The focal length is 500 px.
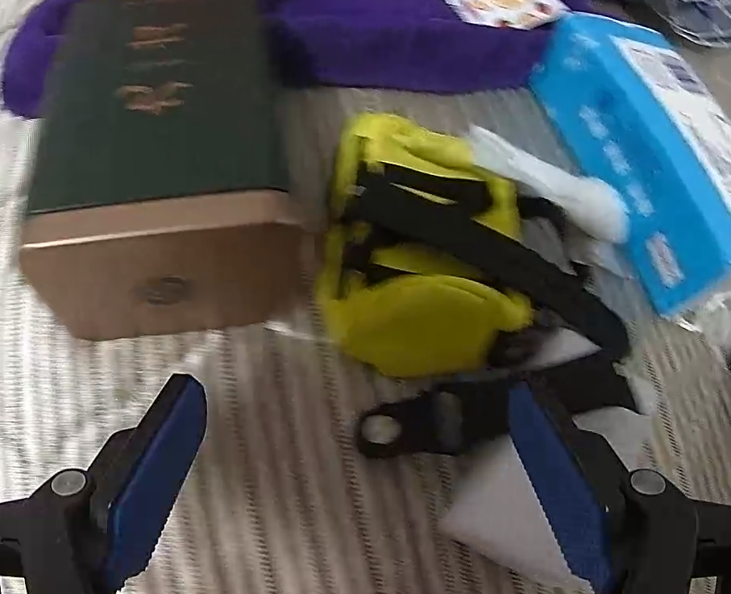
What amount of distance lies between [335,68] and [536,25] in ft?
0.467

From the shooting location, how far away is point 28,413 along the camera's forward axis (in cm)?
14.0

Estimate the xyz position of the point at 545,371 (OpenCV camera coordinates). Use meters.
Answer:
(0.059, 0.025, 0.154)

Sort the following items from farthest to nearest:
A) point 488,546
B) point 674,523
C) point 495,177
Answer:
point 495,177 → point 488,546 → point 674,523

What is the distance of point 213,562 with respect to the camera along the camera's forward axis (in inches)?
5.39

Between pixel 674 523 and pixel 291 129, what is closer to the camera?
pixel 674 523

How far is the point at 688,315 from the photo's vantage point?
0.217m

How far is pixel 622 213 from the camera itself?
8.26 inches

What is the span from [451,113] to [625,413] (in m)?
0.167

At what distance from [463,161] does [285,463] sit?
13.4 centimetres

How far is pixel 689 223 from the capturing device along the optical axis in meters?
0.175

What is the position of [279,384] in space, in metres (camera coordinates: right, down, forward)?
(-0.029, 0.030, 0.166)

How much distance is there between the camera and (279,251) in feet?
0.433

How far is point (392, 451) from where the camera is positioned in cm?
15.9

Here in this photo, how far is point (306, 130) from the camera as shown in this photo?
21.3 centimetres

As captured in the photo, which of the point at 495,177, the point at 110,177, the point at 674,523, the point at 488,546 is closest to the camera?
the point at 674,523

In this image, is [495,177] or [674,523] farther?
[495,177]

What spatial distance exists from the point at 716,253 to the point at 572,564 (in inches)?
6.01

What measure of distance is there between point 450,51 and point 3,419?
25.1cm

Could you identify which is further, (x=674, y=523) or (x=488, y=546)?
(x=488, y=546)

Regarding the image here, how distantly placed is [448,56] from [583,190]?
93 millimetres

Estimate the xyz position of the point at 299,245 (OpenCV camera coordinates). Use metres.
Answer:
(-0.018, -0.014, 0.133)

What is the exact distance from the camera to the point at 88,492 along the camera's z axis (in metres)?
0.070
